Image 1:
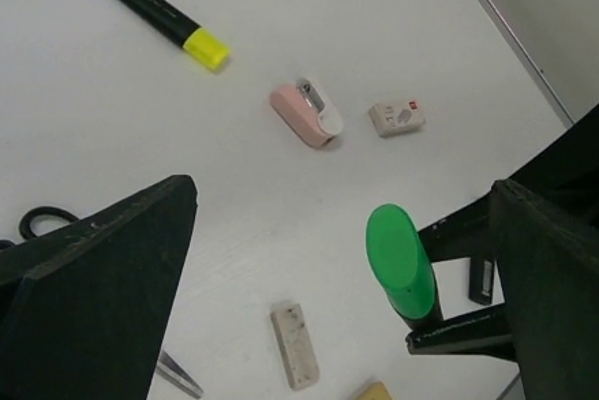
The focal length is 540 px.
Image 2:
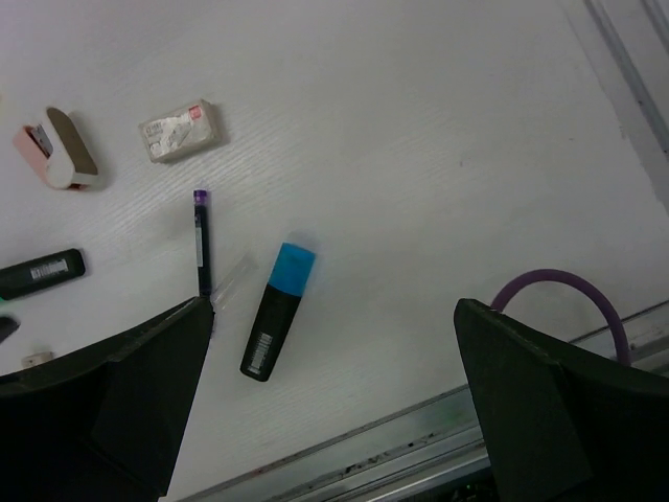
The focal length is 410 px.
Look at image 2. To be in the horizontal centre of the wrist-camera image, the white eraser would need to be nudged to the right.
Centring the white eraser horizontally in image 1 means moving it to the left.
